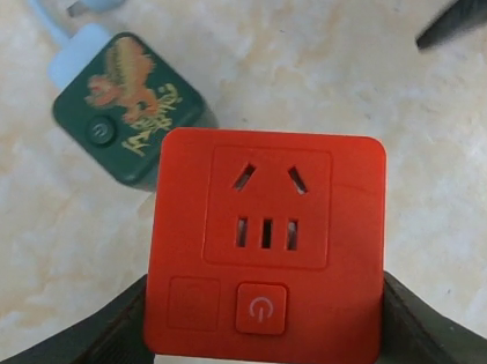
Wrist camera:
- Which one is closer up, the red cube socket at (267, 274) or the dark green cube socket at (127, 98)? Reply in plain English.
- The red cube socket, I think.
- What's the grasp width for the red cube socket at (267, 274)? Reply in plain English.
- About 5.8 cm across.
